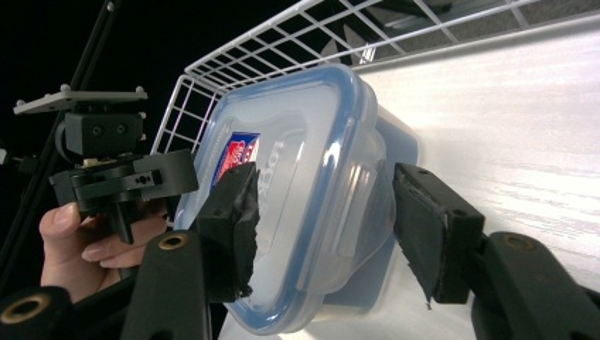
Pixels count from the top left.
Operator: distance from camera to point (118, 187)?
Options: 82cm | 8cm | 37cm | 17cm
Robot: 17cm
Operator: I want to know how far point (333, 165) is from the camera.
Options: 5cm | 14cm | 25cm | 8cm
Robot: 8cm
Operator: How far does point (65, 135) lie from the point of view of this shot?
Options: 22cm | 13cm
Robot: 22cm
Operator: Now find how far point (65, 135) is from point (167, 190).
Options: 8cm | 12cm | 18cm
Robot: 12cm
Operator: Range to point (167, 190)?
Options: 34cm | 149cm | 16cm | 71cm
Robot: 16cm
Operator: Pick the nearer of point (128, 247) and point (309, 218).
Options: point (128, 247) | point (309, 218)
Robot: point (309, 218)
